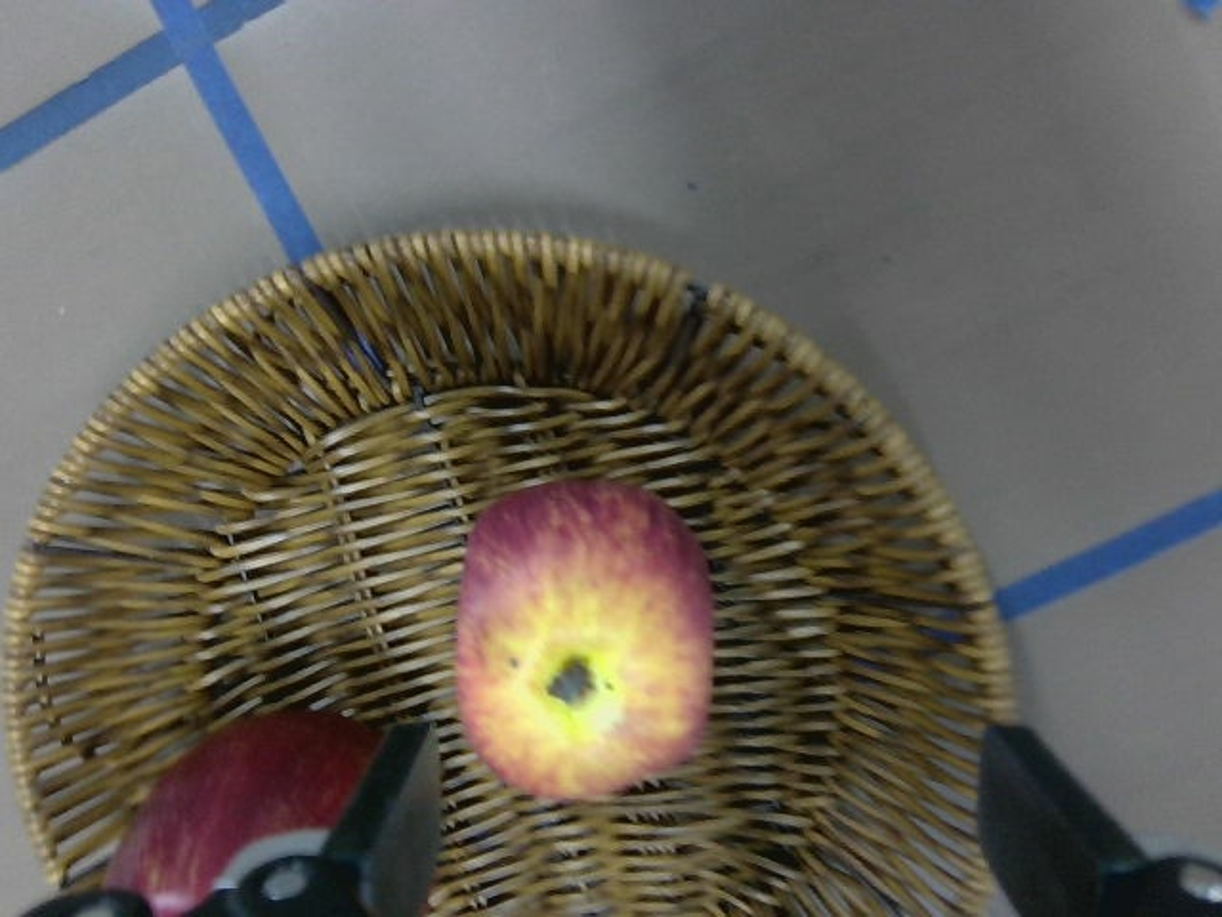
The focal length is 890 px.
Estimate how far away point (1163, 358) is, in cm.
23.6
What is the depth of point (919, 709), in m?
0.227
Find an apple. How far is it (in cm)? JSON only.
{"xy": [583, 639], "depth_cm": 17.9}
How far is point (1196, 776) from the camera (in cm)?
25.2
